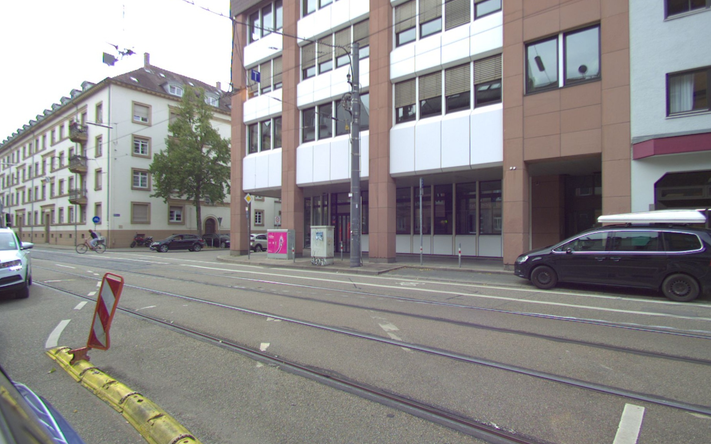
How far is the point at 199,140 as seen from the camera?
42.5 meters

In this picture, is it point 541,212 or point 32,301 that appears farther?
point 541,212

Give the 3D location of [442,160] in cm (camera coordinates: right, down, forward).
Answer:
(344, -236, 1534)

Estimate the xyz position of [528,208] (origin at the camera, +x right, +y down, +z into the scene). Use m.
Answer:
(6.09, -0.47, 13.63)

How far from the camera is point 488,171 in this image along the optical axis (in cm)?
1540

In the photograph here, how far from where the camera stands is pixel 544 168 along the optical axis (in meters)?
14.7

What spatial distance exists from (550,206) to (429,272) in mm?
6212

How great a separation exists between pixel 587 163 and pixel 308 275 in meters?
10.7

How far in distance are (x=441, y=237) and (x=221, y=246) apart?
2498cm

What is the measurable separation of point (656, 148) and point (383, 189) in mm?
9464

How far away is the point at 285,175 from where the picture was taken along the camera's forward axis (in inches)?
827

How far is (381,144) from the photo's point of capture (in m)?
17.0

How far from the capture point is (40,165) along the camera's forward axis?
50.7 m

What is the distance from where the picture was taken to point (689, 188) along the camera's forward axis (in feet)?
44.7

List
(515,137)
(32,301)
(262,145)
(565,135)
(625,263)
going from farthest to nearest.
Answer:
1. (262,145)
2. (515,137)
3. (565,135)
4. (625,263)
5. (32,301)

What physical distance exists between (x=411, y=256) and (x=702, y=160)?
12.6 metres

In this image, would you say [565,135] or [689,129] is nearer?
[689,129]

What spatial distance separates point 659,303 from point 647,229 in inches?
73.6

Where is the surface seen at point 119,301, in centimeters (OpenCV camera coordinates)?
(-495, 163, 814)

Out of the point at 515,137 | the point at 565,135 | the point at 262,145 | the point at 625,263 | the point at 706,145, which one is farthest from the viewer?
the point at 262,145

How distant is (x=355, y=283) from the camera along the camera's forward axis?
38.2ft

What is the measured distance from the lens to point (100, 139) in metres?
37.7

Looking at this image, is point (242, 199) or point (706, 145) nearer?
point (706, 145)
